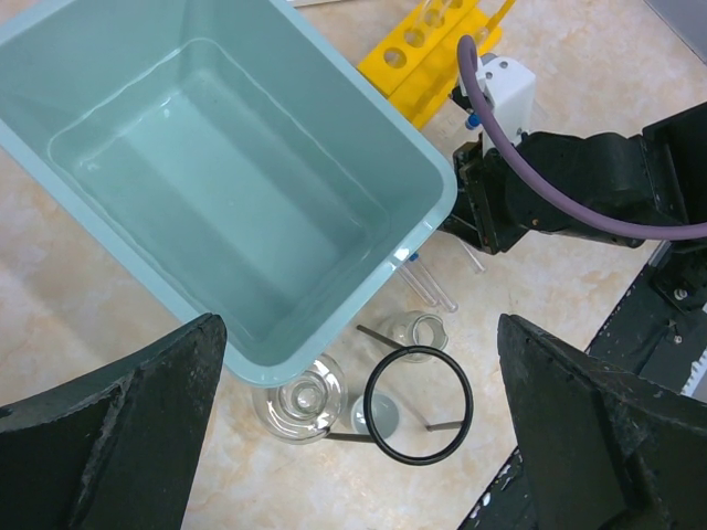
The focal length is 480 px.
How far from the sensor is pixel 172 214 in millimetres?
442

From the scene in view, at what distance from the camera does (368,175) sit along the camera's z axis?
0.425 metres

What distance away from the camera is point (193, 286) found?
0.431 metres

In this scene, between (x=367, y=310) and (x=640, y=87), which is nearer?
(x=367, y=310)

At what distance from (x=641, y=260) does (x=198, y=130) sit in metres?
0.515

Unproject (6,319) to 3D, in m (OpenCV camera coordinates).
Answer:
(-0.289, 0.045, 0.396)

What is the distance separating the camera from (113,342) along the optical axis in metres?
0.412

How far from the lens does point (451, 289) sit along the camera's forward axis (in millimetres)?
494

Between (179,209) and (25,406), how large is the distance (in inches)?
15.22

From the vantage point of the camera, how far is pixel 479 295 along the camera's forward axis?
0.501 m

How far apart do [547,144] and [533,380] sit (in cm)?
20.4

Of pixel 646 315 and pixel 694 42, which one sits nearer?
pixel 646 315

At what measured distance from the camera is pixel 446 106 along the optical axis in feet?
1.768

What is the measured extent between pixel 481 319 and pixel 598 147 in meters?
0.264

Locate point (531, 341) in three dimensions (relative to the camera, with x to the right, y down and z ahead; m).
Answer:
(0.045, 0.019, 0.119)

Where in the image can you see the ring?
[419,404]

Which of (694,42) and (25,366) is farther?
(694,42)

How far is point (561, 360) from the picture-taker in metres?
0.102
